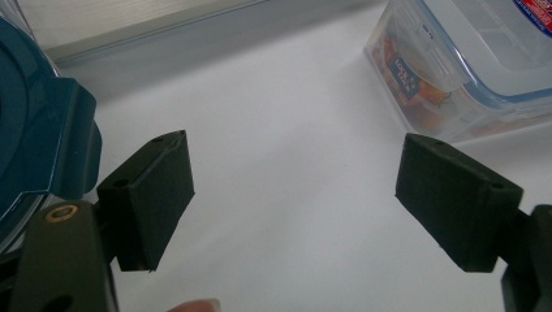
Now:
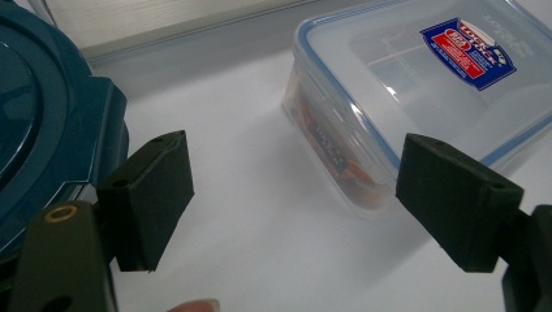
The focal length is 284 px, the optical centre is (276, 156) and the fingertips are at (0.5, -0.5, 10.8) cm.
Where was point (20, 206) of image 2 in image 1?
out of view
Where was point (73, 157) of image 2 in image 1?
[33, 165]
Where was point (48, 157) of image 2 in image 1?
[5, 166]
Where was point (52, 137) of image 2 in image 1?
[10, 144]
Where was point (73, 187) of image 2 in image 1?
[33, 197]
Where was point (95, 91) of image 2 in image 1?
[58, 93]
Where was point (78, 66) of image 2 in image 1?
[41, 68]
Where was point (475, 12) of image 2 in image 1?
out of view
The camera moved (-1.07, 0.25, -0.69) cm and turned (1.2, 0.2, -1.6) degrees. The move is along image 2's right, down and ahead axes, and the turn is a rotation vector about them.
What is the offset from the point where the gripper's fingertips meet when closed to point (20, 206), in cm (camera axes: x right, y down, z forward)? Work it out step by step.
In image 1: out of view, so can't triangulate
Estimated depth ≈ 9.9 cm
Right of the camera ≈ -9.1 cm
Down from the camera ≈ 1.8 cm
Offset = (right, down, depth) - fingertips = (-9.1, 1.8, 9.9) - (0.5, -0.5, 10.8) = (-9.6, 2.3, -0.9) cm
Between the fingers? no
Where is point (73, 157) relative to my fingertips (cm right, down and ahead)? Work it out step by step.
In image 1: (33, 165)
Lens distortion: small
With the camera's turn undone = (33, 165) rotated by (-1.2, -0.2, 1.6) degrees = (31, 164)
Parallax in x = 31 - 73 = -42 px
Pixels from centre = 31 - 276 = -245 px
Depth = (focal length * move right - pixels from centre * move ahead) / parallax = (284 * (-1.07) - (-245) * (-0.69)) / (-42) = (-303.88 - 169.05) / (-42) = -472.93 / (-42) = 11.3 cm
Right of the camera = (x - centre x) * depth / focal length = (73 - 276) * 11.3 / 284 = -8.1 cm
Down from the camera = (y - centre y) * depth / focal length = (157 - 156) * 11.3 / 284 = 0.0 cm
Offset = (right, down, depth) - fingertips = (-8.1, 0.0, 11.3) - (0.5, -0.5, 10.8) = (-8.6, 0.5, 0.5) cm
Between the fingers? no
